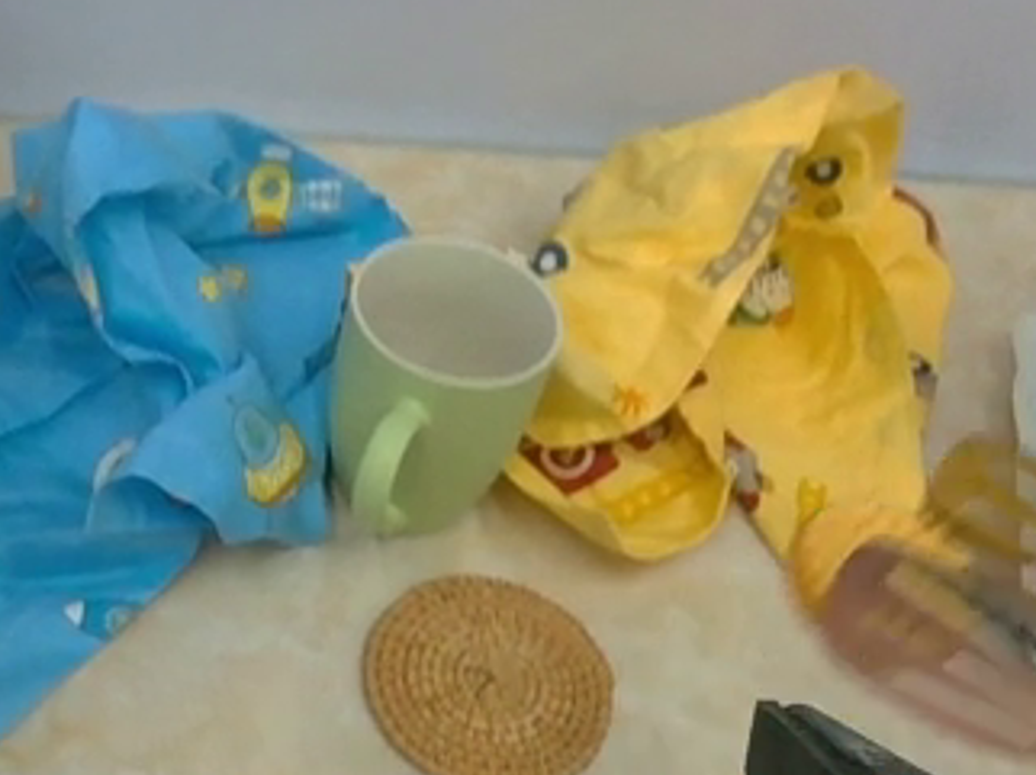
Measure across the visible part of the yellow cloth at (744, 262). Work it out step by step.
Physical size ~ 19.7 cm
Endpoints: (712, 528), (765, 97)
Size in pixels = sqrt((765 - 712)**2 + (528 - 97)**2) = 434 px
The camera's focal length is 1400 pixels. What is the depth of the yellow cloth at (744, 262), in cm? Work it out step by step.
Depth = focal length * physical size / size in pixels = 1400 * 19.7 / 434 = 63.5 cm
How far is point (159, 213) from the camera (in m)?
0.573
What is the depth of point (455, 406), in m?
0.505
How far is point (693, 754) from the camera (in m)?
0.540
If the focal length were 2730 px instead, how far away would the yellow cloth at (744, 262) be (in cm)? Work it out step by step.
Depth = focal length * physical size / size in pixels = 2730 * 19.7 / 434 = 123.9 cm
